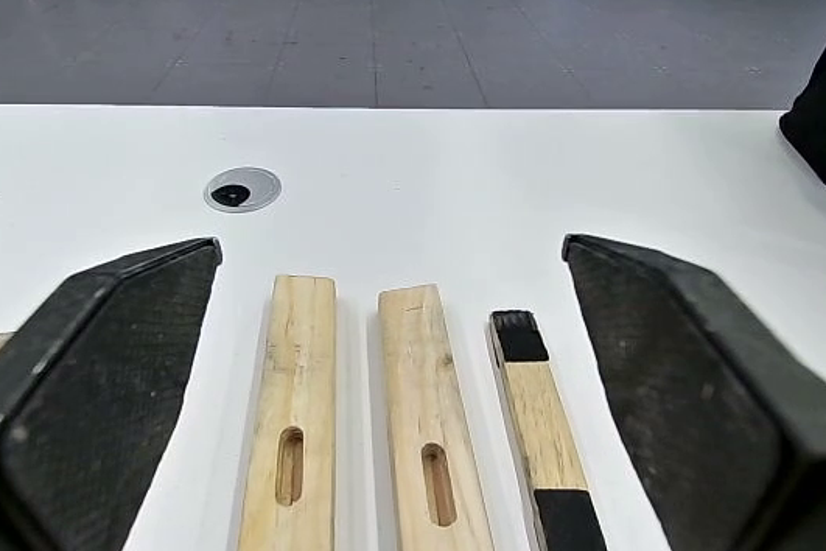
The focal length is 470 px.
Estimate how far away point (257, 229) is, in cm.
33.9
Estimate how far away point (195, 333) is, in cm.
8.9
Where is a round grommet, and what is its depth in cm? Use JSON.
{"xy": [238, 190], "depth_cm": 37.0}
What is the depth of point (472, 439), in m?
0.231
